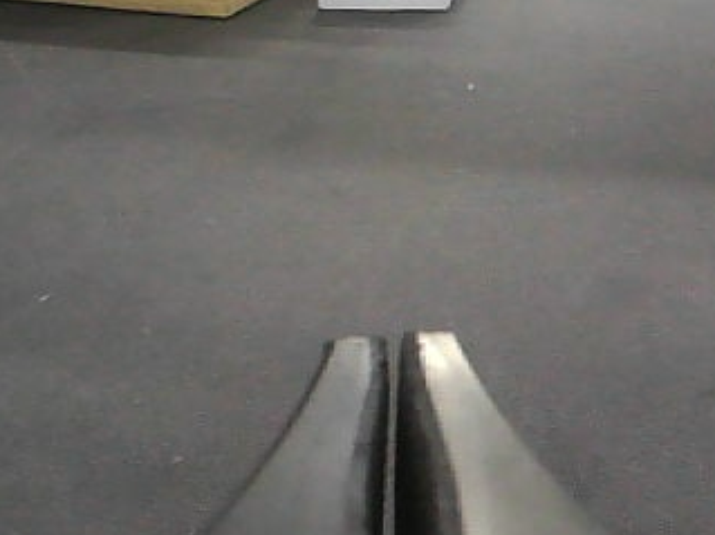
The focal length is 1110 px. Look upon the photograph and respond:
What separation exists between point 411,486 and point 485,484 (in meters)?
0.017

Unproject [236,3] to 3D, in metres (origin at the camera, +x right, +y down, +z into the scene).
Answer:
(-0.127, -0.276, 1.141)

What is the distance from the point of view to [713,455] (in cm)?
50.5

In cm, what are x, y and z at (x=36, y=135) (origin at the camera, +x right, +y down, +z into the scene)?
(-25.5, -10.6, 88.6)

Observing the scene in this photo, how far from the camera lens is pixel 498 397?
1.803ft

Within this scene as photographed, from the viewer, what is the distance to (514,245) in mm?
683

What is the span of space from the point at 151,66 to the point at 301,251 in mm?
403

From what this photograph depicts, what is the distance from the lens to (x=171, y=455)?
529 mm

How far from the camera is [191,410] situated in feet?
1.827

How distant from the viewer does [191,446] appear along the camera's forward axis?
53.3 centimetres

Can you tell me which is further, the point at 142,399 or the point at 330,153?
the point at 330,153

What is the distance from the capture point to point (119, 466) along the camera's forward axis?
0.524m

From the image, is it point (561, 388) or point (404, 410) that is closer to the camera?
point (404, 410)

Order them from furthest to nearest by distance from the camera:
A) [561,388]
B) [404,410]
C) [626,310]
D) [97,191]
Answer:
[97,191] → [626,310] → [561,388] → [404,410]

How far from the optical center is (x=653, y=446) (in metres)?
0.512

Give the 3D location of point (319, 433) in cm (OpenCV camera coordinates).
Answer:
(-0.3, 1.4, 9.7)

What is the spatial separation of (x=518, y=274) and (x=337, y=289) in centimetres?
10.7

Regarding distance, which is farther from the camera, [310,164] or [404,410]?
[310,164]

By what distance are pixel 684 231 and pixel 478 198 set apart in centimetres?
13.7

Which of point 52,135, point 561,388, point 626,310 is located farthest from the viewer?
point 52,135

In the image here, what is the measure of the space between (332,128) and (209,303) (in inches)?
10.32

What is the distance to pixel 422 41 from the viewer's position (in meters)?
1.043

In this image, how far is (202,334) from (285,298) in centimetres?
5.4
